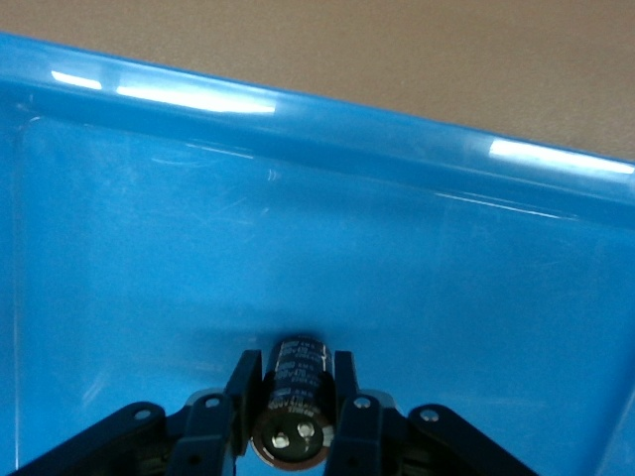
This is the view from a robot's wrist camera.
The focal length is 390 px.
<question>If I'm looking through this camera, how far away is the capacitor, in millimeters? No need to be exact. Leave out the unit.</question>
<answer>124</answer>
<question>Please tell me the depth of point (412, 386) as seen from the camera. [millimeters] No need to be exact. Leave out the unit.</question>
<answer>180</answer>
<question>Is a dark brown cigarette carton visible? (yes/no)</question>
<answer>no</answer>
